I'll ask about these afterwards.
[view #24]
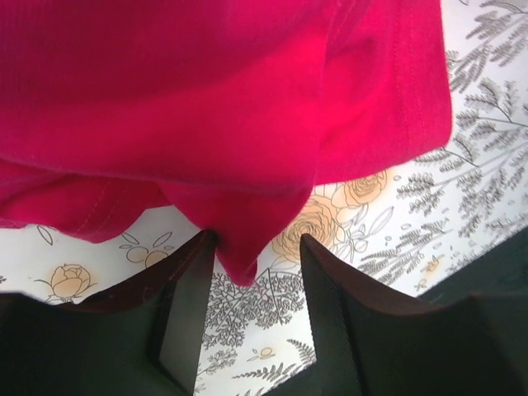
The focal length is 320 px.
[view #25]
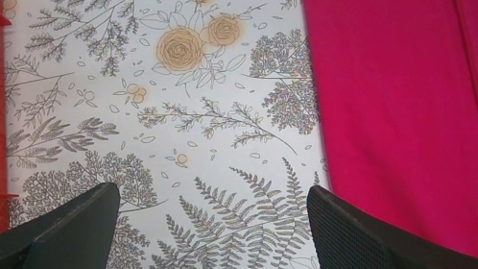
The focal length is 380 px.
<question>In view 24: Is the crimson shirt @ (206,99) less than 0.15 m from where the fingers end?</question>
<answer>yes</answer>
